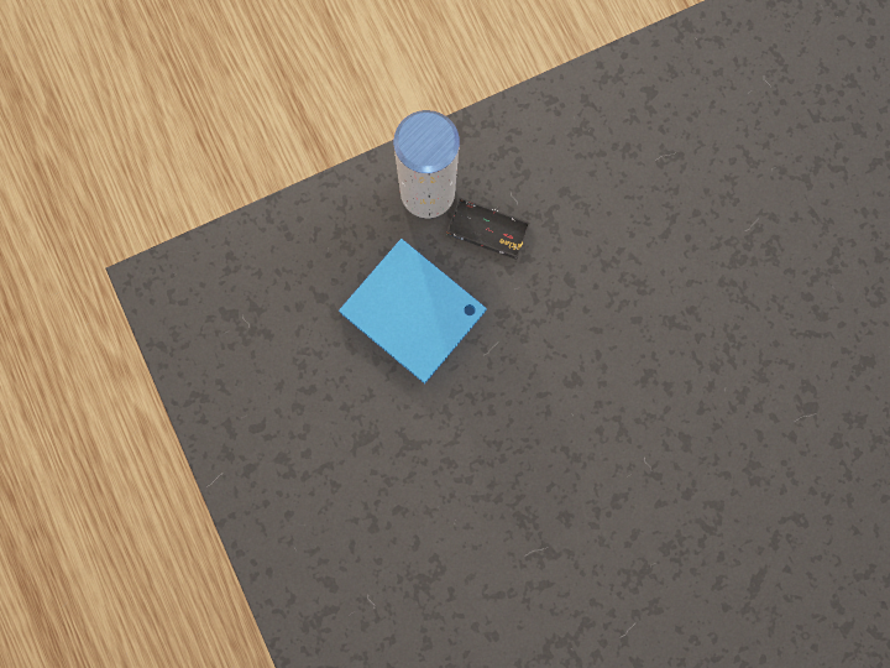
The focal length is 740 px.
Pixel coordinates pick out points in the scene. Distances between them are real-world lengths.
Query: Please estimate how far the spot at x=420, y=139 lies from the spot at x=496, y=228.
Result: 15.5 centimetres
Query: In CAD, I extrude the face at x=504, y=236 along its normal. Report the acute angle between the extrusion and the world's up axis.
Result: 0 degrees
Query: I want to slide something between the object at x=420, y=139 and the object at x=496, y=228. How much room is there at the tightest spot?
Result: 0.5 centimetres
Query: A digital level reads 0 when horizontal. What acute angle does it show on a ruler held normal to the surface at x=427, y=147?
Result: 90 degrees
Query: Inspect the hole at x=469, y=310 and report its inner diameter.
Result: 1.1 centimetres
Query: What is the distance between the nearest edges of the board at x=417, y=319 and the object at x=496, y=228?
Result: 3.4 centimetres
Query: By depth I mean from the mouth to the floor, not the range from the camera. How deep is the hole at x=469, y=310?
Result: 1.2 centimetres
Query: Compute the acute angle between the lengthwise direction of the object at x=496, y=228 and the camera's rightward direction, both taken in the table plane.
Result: 20 degrees
